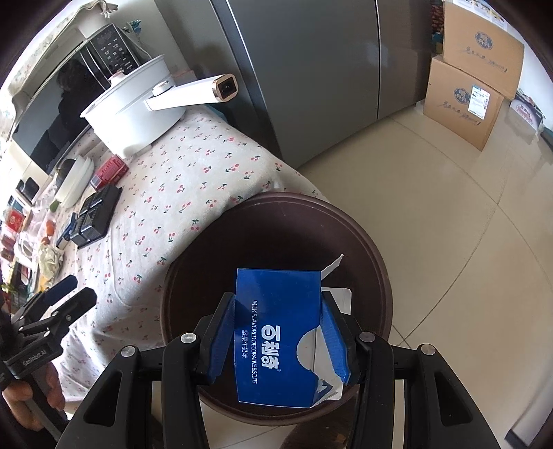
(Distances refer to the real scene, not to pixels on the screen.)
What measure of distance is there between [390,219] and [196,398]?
22.02 inches

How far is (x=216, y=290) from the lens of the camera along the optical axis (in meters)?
0.32

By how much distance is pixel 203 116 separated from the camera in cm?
37.4

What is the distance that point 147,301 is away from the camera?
0.23 m

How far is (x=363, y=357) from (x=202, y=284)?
0.856ft

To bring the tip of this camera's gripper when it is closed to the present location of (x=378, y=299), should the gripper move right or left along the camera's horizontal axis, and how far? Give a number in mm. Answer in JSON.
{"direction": "right", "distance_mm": 97}

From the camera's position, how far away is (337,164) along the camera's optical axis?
0.60 metres

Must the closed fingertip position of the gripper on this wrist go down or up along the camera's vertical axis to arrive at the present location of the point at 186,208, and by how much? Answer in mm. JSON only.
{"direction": "up", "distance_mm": 78}

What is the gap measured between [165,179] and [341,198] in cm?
43.5

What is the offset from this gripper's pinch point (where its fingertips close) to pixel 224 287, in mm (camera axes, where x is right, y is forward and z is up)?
(-88, 203, -35)

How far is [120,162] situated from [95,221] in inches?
5.85

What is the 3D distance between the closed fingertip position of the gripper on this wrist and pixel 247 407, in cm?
14.4

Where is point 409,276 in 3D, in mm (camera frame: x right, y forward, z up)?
(310, 430, -79)

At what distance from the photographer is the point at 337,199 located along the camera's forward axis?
1.803 ft

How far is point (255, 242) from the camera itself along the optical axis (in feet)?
1.03

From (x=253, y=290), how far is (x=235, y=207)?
0.15 meters

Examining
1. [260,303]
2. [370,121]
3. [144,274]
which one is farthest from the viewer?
[370,121]

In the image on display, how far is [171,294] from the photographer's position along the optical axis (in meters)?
0.23

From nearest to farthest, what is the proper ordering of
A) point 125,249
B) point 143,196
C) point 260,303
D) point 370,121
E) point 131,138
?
point 260,303 → point 125,249 → point 143,196 → point 131,138 → point 370,121

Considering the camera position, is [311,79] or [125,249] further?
[311,79]

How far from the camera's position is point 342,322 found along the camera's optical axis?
0.286ft

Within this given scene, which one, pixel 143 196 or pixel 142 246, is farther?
pixel 143 196

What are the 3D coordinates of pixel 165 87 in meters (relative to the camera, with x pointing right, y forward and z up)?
(-0.195, 0.258, 0.271)

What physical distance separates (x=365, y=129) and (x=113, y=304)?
2.786 ft

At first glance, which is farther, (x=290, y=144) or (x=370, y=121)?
(x=370, y=121)

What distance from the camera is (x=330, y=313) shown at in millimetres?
96

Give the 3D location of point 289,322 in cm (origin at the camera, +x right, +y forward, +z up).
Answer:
(0.6, 11.1, -4.3)
